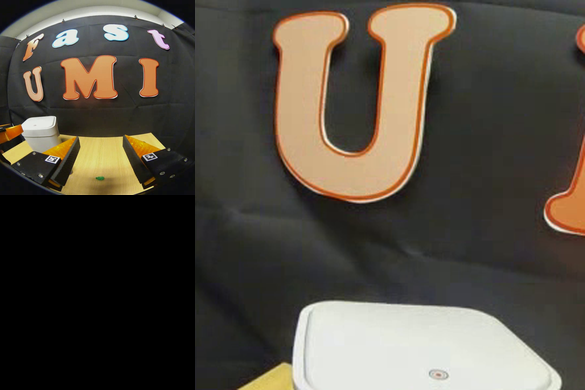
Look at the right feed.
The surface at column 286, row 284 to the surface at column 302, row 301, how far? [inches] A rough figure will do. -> Straight line: 2 inches.
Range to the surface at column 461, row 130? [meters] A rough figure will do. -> The depth is 0.60 meters.
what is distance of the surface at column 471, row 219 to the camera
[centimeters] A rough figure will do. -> About 61 centimeters.
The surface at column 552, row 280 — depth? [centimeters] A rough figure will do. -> It's 58 centimeters away.
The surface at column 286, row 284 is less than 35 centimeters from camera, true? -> No
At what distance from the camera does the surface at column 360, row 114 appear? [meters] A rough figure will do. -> It's about 0.67 meters away.
